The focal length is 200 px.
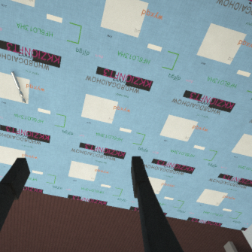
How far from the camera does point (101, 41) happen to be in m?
0.373

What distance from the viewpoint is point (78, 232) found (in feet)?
6.864

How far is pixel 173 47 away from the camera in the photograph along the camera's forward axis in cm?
38.7

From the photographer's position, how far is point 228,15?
1.200 feet

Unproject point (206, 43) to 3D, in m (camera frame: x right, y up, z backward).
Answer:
(0.151, 0.155, -0.388)

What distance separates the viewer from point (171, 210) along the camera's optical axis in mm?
628

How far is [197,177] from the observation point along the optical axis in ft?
1.843

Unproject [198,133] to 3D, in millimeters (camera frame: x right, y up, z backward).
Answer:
(171, -18, -490)

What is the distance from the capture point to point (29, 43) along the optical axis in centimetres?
36.6

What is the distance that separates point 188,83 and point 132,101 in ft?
0.401

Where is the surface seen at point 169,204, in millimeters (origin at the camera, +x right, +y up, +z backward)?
(130, -235, -613)

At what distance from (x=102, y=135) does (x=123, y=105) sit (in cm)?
9.0

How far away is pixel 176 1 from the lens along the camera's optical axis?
0.349 m

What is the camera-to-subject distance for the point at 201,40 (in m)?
0.384
